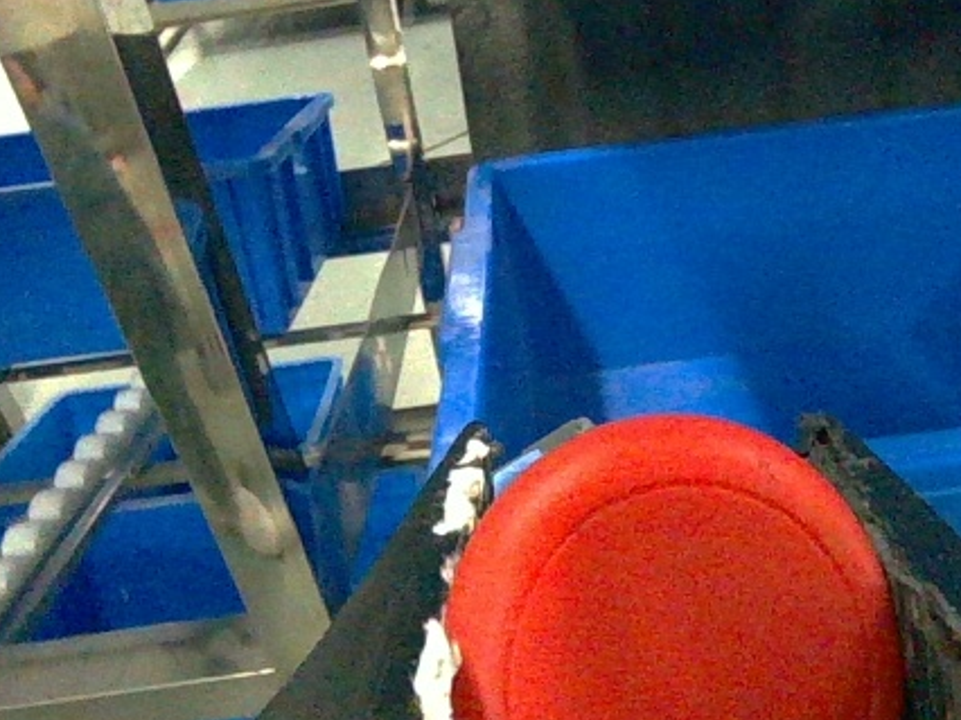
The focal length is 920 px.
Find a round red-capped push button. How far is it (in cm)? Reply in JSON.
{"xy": [671, 596], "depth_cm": 6.9}
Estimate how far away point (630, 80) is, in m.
0.58
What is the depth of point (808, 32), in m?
0.57
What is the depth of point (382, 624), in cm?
6.6
